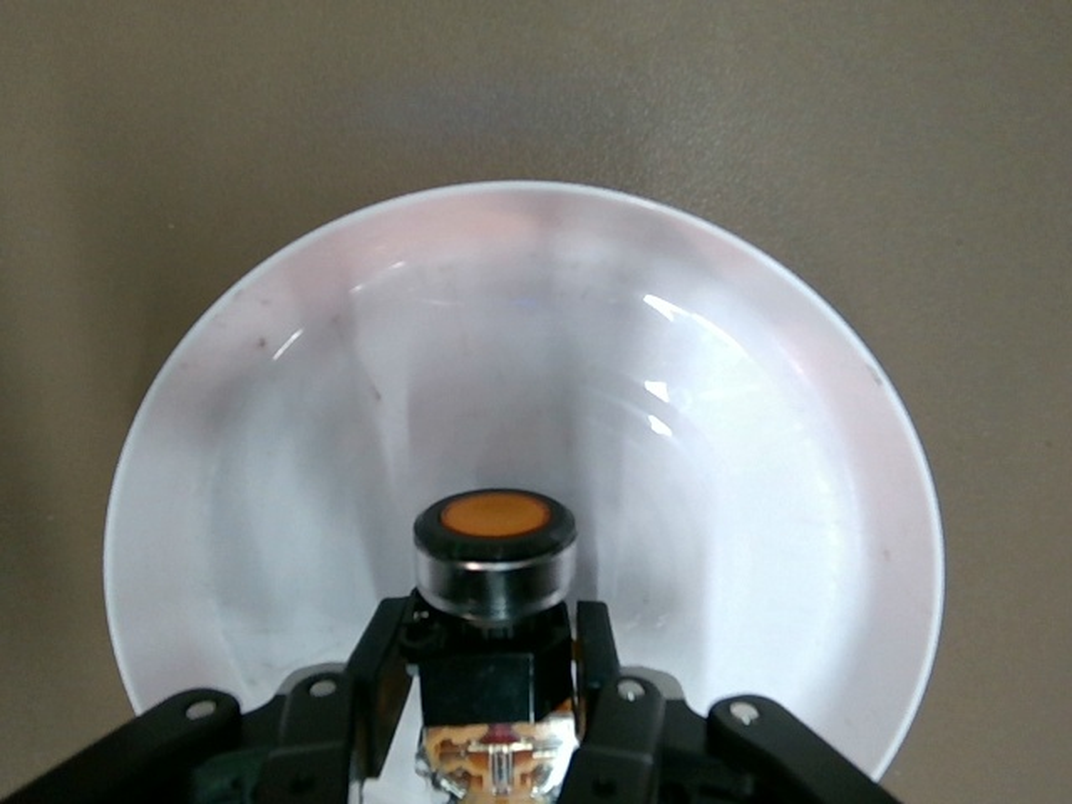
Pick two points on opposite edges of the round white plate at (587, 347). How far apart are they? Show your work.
Physical size ≈ 17.8 cm
Edge pixels: (132, 427), (933, 498)
Size in the image = √((933 − 132)² + (498 − 427)²) = 804 px
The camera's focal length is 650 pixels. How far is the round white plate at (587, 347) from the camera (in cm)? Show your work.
Distance from the camera = focal length × physical size / size in the image = 650 × 17.8 / 804 = 14.4 cm
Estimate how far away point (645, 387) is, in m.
0.147
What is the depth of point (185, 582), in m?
0.150
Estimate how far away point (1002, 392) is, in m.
0.157
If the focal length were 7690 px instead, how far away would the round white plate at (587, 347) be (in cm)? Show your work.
Distance from the camera = focal length × physical size / size in the image = 7690 × 17.8 / 804 = 170.3 cm
